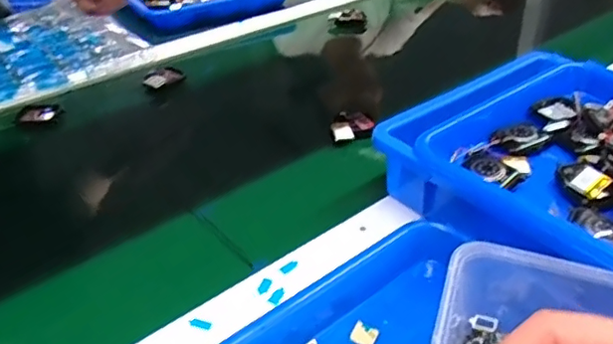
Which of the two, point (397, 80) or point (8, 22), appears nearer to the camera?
point (8, 22)

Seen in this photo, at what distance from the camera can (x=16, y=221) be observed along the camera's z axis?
1.069 m

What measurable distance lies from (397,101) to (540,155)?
3.915ft

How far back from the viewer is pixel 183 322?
378mm

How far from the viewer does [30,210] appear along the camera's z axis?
1078mm

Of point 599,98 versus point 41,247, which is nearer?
point 599,98

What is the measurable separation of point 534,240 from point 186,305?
0.976 meters

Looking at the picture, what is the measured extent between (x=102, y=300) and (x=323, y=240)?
0.857 m

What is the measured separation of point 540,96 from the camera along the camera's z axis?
1.696ft

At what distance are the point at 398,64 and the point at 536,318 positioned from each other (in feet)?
4.612

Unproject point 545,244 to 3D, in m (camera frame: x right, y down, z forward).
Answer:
(0.152, 0.046, 0.360)

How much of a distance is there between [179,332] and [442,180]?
0.689 feet

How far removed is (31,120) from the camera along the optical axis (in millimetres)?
595

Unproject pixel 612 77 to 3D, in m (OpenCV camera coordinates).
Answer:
(0.280, -0.087, 0.518)

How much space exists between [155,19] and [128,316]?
2.163ft

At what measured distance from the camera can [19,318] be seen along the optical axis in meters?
1.077

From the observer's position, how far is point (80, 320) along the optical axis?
113.8 centimetres

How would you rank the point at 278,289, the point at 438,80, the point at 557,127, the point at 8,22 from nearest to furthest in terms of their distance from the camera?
the point at 278,289 < the point at 557,127 < the point at 8,22 < the point at 438,80

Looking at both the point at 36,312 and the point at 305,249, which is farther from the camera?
the point at 36,312

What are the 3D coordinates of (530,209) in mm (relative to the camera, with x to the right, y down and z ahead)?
(144, 24, 364)

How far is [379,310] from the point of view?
375 millimetres

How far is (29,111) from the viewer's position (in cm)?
61.1

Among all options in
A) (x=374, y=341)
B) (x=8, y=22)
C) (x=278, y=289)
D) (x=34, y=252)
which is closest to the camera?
(x=374, y=341)
